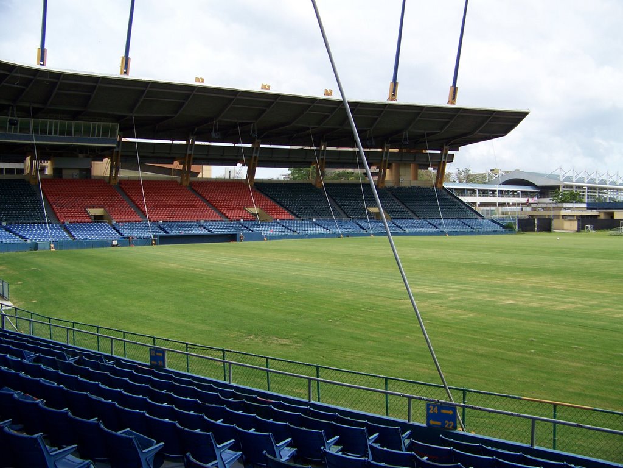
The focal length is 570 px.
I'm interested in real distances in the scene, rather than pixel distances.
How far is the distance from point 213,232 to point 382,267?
2901 cm

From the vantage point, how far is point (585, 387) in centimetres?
1152

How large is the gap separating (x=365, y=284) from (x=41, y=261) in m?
23.0

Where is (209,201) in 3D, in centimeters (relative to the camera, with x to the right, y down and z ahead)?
(-1195, -382, 6656)

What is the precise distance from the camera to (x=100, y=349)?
1407 centimetres

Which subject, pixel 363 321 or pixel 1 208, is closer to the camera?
pixel 363 321

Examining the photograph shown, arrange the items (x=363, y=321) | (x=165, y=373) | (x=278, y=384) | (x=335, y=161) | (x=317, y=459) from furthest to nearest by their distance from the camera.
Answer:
(x=335, y=161) > (x=363, y=321) > (x=278, y=384) > (x=165, y=373) > (x=317, y=459)

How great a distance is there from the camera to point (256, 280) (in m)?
27.3

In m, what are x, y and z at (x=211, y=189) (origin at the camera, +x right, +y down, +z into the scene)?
(-12.30, -5.42, 69.75)

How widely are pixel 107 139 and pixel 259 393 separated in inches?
2037

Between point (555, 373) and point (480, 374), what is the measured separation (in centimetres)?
169

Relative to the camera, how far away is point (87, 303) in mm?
21844

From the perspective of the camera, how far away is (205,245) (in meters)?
51.6

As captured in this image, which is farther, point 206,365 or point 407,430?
point 206,365

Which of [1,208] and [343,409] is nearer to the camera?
[343,409]

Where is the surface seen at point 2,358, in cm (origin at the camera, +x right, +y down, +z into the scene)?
(-570, 230, 1048)

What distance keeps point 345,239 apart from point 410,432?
2016 inches

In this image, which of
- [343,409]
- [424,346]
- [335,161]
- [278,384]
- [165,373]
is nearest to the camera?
[343,409]

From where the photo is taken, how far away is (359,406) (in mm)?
10484

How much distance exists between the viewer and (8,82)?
46156 mm

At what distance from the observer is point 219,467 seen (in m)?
6.24

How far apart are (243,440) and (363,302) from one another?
1499 cm

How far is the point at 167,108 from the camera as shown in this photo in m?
55.7
